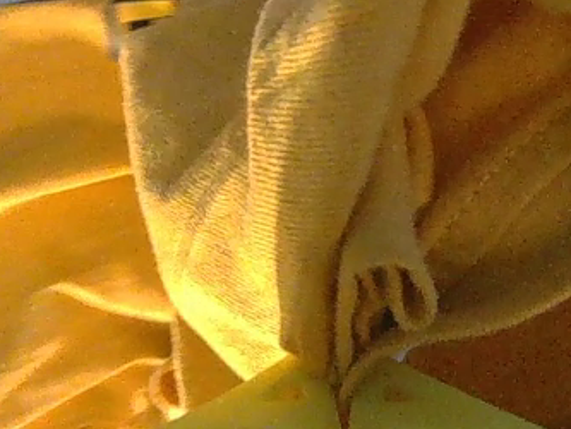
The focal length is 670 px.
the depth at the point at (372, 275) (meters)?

I'd estimate 0.08 m.

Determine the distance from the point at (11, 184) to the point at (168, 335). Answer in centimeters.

Roughly 7 cm.

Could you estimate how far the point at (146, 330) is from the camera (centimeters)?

I'd say 23 cm.

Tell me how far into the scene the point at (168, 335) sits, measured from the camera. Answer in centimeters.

Estimated at 23 cm.

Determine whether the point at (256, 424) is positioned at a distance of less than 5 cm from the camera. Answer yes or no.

no

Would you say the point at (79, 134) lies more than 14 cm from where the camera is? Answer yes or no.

yes

